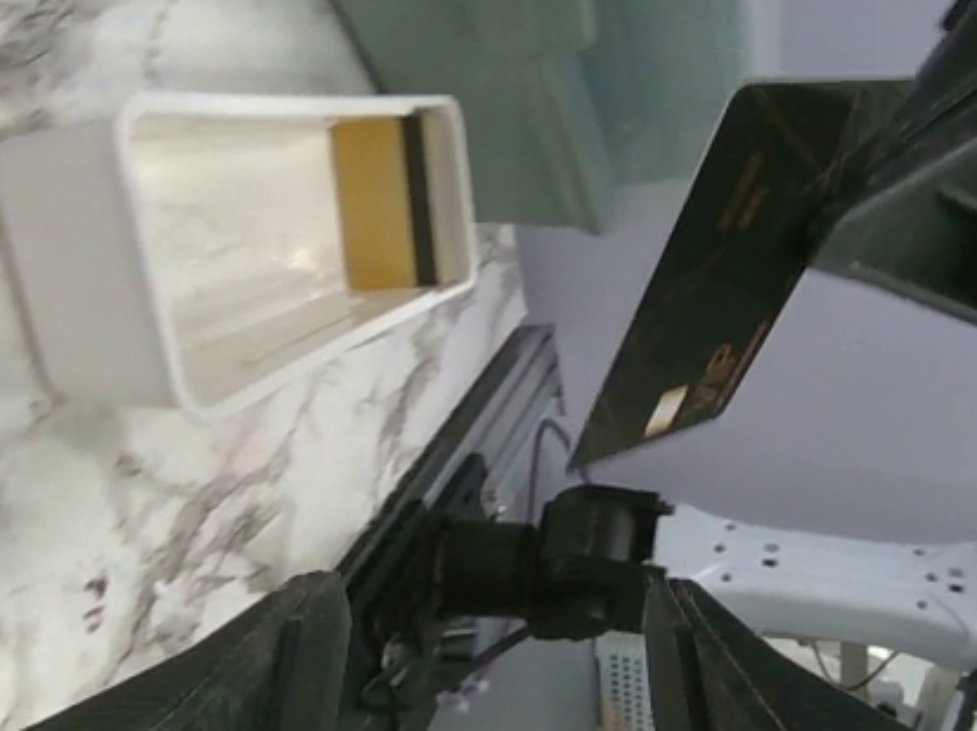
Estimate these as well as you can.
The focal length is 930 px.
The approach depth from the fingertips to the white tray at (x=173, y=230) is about 22 centimeters.
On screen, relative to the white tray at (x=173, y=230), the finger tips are lower.
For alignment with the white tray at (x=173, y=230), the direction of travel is left.
